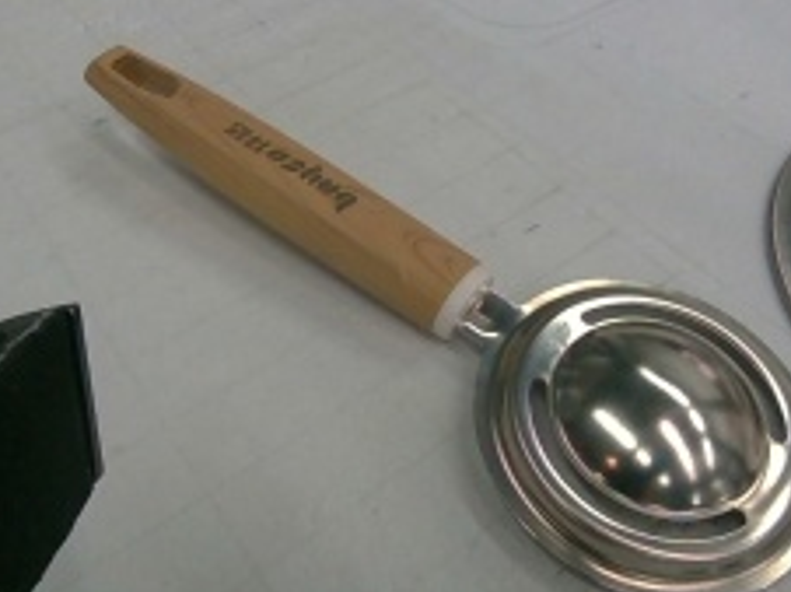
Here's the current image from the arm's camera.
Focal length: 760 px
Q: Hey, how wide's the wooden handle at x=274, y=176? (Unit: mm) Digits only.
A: 20
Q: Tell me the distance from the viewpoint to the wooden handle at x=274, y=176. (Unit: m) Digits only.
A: 0.18
